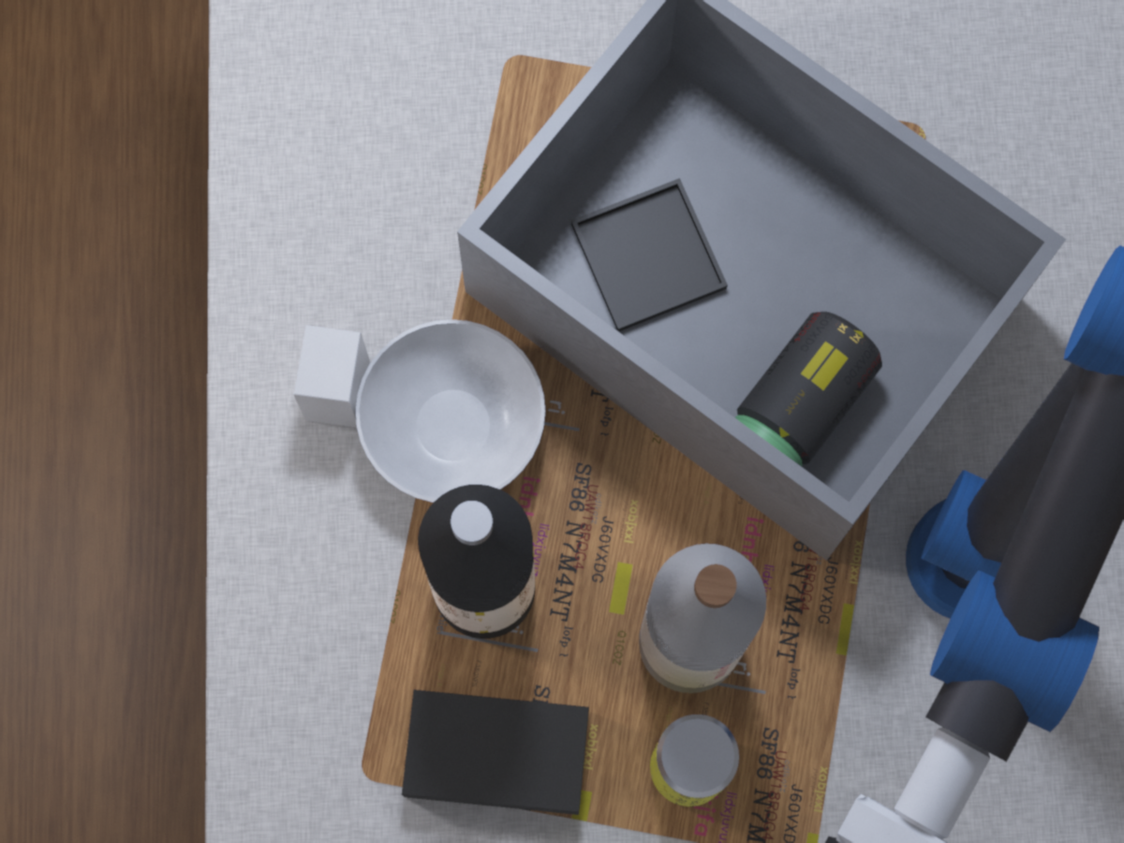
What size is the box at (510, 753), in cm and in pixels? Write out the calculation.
Actual size ≈ 14.8 cm
Edges: (407, 743), (583, 760)
Size in pixels = √((583 - 407)² + (760 - 743)²) = 177 px
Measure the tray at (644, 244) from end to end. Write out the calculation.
Actual size ≈ 11.3 cm
Edges: (625, 200), (673, 310)
Size in pixels = √((673 - 625)² + (310 - 200)²) = 120 px
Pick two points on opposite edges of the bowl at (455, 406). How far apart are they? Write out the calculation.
Actual size ≈ 16.2 cm
Edges: (356, 426), (541, 390)
Size in pixels = √((541 - 356)² + (426 - 390)²) = 188 px
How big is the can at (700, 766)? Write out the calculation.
Actual size ≈ 6.5 cm
Edges: (664, 731), (723, 789)
Size in pixels = √((723 - 664)² + (789 - 731)²) = 83 px
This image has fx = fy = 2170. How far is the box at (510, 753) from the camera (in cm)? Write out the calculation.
Depth = focal length × actual size / size in pixels = 2170 × 14.8 / 177 = 181.4 cm
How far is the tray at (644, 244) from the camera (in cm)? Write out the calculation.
Depth = focal length × actual size / size in pixels = 2170 × 11.3 / 120 = 204.3 cm
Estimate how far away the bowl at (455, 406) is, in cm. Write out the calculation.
Depth = focal length × actual size / size in pixels = 2170 × 16.2 / 188 = 187.0 cm
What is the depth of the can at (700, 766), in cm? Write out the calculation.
Depth = focal length × actual size / size in pixels = 2170 × 6.5 / 83 = 169.9 cm
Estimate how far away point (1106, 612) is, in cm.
188.1
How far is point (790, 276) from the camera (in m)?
1.947
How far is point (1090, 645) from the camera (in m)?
1.469
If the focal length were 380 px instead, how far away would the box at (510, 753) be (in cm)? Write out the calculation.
Depth = focal length × actual size / size in pixels = 380 × 14.8 / 177 = 31.8 cm
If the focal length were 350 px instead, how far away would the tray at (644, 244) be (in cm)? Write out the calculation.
Depth = focal length × actual size / size in pixels = 350 × 11.3 / 120 = 33.0 cm
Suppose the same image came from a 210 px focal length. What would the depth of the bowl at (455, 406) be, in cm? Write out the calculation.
Depth = focal length × actual size / size in pixels = 210 × 16.2 / 188 = 18.1 cm
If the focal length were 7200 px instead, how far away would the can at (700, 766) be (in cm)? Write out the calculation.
Depth = focal length × actual size / size in pixels = 7200 × 6.5 / 83 = 563.9 cm
